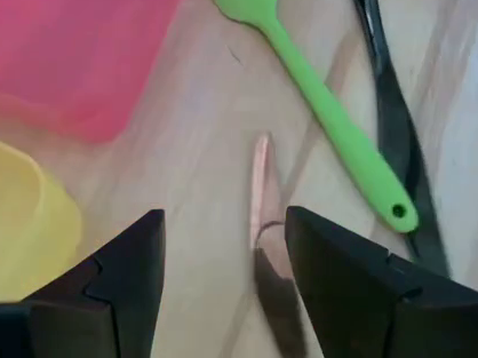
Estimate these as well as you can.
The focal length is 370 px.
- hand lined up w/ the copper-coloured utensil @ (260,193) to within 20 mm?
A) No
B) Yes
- A) No
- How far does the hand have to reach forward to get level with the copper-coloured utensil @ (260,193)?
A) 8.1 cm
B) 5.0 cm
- A) 8.1 cm
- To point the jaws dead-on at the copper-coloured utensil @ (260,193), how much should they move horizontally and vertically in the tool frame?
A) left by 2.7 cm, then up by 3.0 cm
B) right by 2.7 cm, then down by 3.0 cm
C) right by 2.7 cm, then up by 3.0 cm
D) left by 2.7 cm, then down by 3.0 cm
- B) right by 2.7 cm, then down by 3.0 cm
